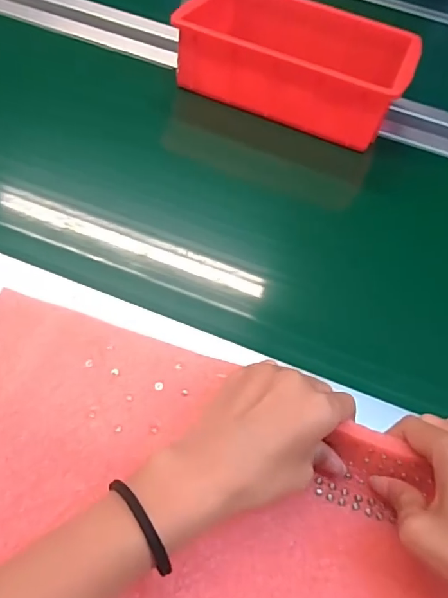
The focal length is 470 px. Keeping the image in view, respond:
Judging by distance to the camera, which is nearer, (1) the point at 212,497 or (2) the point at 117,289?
(1) the point at 212,497

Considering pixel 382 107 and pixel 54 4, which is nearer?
pixel 382 107

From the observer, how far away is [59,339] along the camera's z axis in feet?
1.15

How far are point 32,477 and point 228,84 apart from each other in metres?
0.51

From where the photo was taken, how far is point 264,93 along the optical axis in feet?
1.96

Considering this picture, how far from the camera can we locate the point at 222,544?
28.8 centimetres

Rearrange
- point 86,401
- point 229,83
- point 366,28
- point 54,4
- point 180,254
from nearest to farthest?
point 86,401 → point 229,83 → point 366,28 → point 54,4 → point 180,254

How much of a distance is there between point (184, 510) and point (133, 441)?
3.47 inches

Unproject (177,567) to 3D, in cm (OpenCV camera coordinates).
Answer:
(-2.7, 15.3, 27.7)

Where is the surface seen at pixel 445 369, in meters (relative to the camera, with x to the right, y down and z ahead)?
(0.585, 0.186, 1.251)

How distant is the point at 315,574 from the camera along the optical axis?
0.927ft

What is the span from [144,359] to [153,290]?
0.71 m

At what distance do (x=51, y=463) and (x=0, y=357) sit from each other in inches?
3.43

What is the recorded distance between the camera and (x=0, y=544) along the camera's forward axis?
0.891 feet

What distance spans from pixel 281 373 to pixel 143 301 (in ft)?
2.59

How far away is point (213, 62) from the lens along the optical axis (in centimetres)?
59.4

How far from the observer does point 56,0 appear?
80.3 centimetres

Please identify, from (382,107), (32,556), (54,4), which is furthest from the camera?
(54,4)

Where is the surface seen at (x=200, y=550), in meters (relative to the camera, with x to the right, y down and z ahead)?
(-0.014, 0.148, 0.284)

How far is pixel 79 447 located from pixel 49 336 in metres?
0.09

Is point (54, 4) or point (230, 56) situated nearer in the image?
point (230, 56)

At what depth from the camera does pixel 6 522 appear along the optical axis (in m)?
0.28

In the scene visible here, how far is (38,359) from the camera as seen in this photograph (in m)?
0.34
